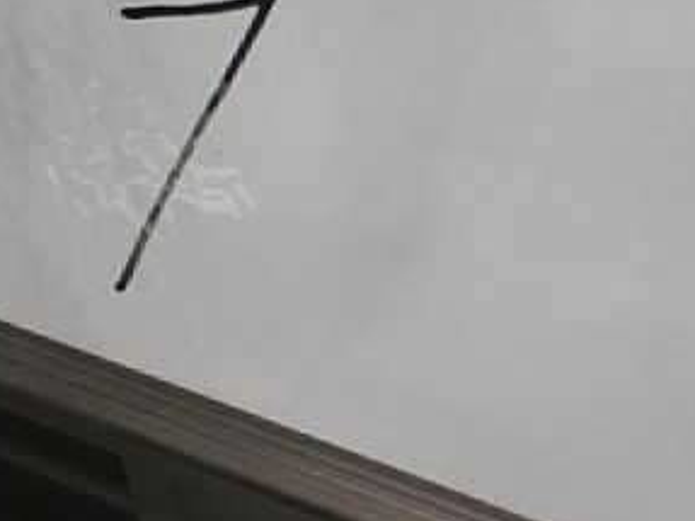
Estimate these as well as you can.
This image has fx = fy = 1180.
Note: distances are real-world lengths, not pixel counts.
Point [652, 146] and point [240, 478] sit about 6 inches from each other.
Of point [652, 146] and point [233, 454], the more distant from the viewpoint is point [233, 454].
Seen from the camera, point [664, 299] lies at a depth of 11 inches.
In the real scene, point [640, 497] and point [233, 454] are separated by 4 inches, point to point.
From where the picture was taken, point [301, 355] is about 13 inches away.
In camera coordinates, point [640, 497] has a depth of 11 inches.
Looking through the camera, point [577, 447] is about 12 inches away.
